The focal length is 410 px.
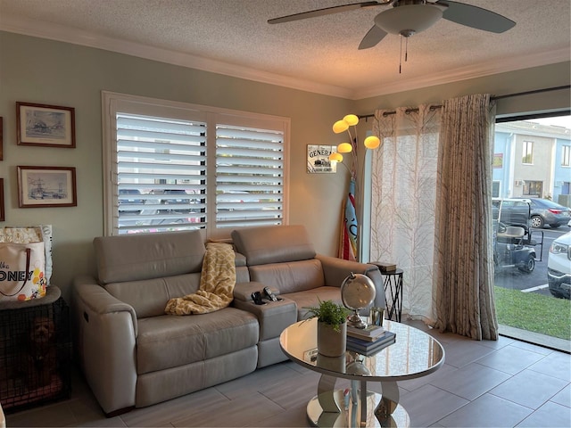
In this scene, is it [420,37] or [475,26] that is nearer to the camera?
[475,26]

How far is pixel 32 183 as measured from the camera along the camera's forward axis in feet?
10.2

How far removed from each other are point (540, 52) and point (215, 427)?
12.7 feet

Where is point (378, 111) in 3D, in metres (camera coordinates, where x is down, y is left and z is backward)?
(-1.18, -1.08, -4.76)

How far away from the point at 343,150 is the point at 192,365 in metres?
2.60

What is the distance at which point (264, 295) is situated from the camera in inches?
130

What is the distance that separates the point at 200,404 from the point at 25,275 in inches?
55.5

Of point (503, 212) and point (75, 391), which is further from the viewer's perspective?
point (503, 212)

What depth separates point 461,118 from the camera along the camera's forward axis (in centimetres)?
396

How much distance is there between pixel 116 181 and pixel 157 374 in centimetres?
168

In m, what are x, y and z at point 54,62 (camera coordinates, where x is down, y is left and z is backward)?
(-1.16, 1.78, -3.18)

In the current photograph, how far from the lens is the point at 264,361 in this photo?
3189 mm

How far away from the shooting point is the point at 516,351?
3646 millimetres

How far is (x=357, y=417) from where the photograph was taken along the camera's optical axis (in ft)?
8.07

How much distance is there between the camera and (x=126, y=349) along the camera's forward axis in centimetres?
253

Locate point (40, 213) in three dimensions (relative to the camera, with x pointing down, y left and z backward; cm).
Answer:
(0, 189, -319)

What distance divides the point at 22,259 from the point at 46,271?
36 cm

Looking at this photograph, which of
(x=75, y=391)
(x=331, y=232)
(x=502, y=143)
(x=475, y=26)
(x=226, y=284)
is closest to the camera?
(x=475, y=26)

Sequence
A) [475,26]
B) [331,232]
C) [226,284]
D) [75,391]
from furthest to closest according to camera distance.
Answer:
[331,232]
[226,284]
[75,391]
[475,26]

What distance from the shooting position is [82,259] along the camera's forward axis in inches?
134

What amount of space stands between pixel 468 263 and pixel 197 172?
8.96ft

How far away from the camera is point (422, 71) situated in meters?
4.21

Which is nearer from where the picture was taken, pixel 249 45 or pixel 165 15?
pixel 165 15
